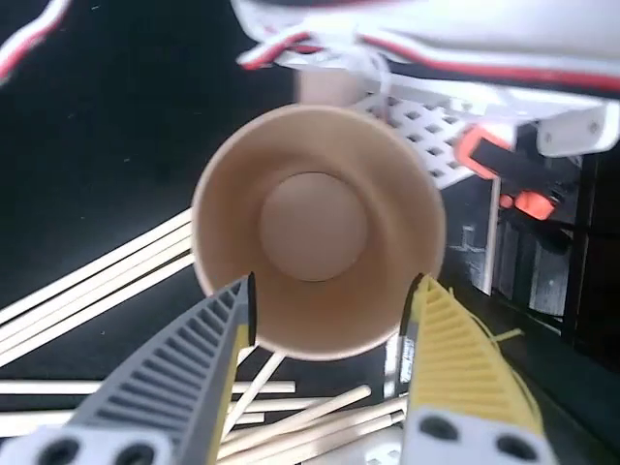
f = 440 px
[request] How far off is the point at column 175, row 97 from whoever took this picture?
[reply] 21.7cm
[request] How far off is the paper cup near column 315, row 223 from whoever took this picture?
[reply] 22.3cm
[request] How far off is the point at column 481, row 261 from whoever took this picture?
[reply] 21.9cm
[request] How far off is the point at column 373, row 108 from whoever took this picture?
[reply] 21.0cm
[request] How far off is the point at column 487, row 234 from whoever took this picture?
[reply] 21.7cm
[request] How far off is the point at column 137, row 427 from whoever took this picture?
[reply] 7.8cm
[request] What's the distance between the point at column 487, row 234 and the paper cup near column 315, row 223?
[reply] 8.6cm
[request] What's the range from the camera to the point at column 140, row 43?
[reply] 21.4cm
